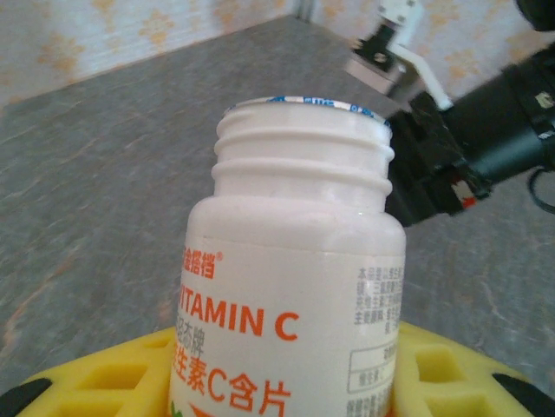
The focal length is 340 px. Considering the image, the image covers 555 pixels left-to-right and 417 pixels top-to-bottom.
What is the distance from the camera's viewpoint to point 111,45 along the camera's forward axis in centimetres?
47.9

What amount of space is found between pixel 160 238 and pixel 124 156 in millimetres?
123

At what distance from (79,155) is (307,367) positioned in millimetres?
404

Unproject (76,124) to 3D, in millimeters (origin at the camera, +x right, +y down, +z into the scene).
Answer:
(-238, -102, 410)

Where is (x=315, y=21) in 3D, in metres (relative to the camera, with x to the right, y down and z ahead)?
(0.091, -0.407, 0.734)

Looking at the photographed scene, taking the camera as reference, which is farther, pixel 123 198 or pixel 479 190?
pixel 123 198

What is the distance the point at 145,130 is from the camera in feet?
1.379

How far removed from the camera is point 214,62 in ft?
1.789

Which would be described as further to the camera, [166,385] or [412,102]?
[412,102]

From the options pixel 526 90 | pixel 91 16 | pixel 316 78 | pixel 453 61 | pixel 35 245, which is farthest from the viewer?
pixel 453 61

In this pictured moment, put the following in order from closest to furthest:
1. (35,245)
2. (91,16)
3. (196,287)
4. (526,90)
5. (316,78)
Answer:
(196,287)
(526,90)
(35,245)
(91,16)
(316,78)

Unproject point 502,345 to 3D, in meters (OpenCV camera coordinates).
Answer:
(0.208, 0.123, 0.307)

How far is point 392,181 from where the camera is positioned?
19.6cm

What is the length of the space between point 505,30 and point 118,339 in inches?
26.22

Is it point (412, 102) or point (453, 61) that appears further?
point (453, 61)

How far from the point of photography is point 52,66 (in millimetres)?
437

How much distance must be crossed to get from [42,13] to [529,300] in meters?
0.623

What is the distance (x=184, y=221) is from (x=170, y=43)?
354 mm

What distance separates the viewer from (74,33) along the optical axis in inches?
17.07

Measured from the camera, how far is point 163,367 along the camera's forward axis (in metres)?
0.067

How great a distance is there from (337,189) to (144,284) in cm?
27.6

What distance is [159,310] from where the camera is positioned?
0.285 m

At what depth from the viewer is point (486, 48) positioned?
0.553 m
